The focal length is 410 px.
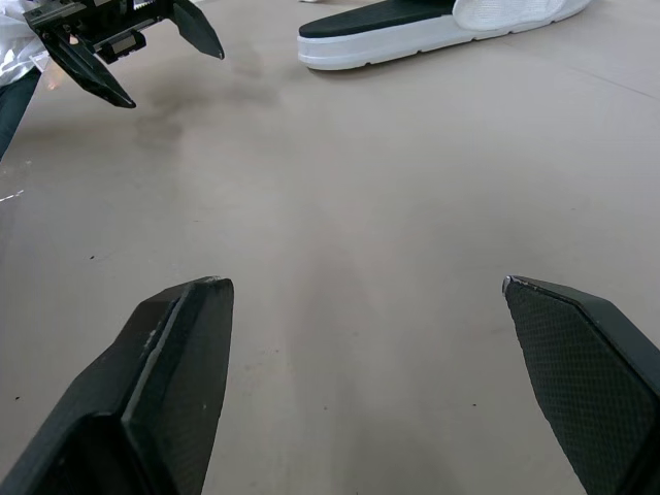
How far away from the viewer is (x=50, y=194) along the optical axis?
255 millimetres

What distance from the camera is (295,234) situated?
0.193 metres

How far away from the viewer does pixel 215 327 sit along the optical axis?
0.272 ft

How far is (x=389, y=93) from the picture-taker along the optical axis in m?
0.294

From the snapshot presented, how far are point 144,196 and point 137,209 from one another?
1.3 centimetres

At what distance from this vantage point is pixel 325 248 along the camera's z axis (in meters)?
0.183

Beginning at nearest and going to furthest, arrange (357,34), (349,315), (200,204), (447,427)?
1. (447,427)
2. (349,315)
3. (200,204)
4. (357,34)

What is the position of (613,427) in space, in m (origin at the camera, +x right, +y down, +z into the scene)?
(0.044, 0.028, 0.063)

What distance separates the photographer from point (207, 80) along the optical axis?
35.5cm

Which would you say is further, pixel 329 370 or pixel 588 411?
pixel 329 370

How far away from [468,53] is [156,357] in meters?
0.352

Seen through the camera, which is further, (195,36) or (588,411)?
(195,36)

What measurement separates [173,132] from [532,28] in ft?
1.027

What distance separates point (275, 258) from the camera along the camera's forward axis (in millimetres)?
183

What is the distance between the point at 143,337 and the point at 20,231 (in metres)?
0.221

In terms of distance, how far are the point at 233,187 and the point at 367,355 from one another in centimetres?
13.4

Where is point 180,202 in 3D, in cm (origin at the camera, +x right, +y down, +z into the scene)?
(-8.4, -2.6, 22.7)

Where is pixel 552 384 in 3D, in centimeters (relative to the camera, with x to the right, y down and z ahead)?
(4.4, 2.7, 8.1)

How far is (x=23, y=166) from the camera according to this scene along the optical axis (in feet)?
0.943

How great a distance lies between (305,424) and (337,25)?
29.3cm

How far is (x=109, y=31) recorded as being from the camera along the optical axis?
0.970ft

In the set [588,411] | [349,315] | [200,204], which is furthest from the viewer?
[200,204]

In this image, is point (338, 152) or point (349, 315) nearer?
point (349, 315)
